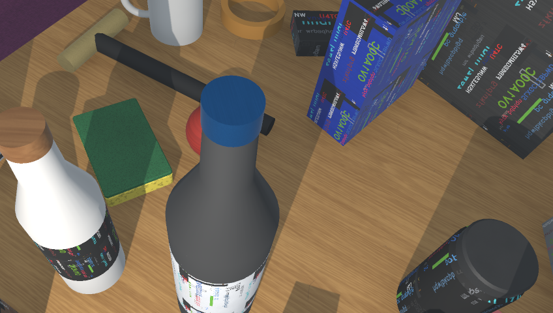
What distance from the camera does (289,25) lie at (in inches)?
27.38

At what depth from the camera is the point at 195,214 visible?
0.879 feet

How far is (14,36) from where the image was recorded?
5.258 ft

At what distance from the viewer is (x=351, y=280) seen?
1.595 ft

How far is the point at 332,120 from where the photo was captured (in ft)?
1.86

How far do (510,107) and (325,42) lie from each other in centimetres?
25.7

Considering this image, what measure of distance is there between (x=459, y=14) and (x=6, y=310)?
0.57 m

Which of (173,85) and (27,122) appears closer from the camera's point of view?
(27,122)

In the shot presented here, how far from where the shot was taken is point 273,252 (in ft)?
1.61

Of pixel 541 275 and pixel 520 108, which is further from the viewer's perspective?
pixel 520 108

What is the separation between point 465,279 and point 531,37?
0.31 m

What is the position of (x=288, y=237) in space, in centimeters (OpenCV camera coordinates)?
(1.3, 9.0, 50.3)

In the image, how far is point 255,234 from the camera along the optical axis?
0.28 m

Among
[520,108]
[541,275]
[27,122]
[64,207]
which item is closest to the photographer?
[27,122]

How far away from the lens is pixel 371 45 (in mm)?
455

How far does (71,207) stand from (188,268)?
0.10 m

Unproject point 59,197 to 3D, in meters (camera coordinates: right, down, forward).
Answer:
(-0.148, 0.028, 0.311)

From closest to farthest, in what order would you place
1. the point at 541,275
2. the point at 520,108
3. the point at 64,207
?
the point at 64,207
the point at 541,275
the point at 520,108

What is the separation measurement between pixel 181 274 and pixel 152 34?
1.375 feet

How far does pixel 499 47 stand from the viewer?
1.806ft

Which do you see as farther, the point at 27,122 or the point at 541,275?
the point at 541,275

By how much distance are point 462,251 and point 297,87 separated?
0.34 metres

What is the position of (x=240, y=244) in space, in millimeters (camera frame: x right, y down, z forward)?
(-22, 54, 279)
